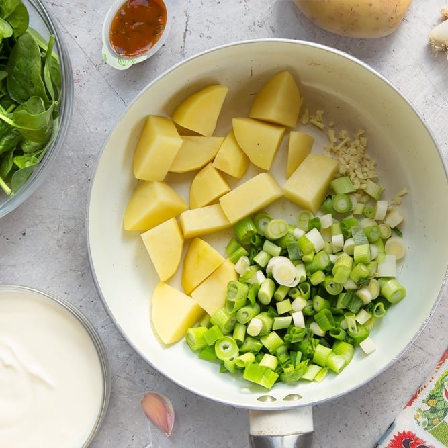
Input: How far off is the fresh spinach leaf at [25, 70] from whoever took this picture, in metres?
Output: 0.487 m
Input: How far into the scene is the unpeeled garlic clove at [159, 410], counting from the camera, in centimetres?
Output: 54.3 cm
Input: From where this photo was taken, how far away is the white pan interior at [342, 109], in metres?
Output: 0.546 m
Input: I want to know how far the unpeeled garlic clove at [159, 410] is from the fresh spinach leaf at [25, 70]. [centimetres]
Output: 23.9 cm
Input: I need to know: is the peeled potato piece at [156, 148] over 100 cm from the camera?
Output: no
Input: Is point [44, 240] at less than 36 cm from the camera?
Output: no
